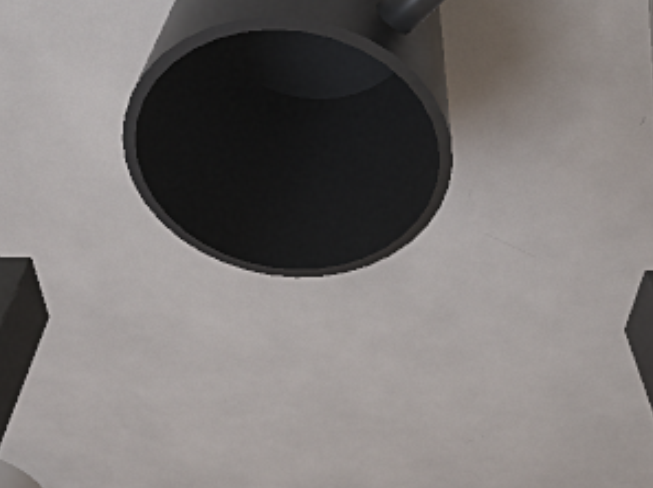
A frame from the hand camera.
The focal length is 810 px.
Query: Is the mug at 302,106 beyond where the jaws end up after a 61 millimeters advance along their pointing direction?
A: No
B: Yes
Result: B
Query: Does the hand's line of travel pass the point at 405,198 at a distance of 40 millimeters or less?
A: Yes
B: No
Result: B
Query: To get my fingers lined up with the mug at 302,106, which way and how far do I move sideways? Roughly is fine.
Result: left: 12 millimeters
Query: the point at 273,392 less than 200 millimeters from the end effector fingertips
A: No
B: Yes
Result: A
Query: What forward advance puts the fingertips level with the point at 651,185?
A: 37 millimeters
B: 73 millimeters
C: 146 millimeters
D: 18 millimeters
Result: C
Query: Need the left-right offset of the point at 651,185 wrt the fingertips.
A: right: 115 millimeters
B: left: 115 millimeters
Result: A
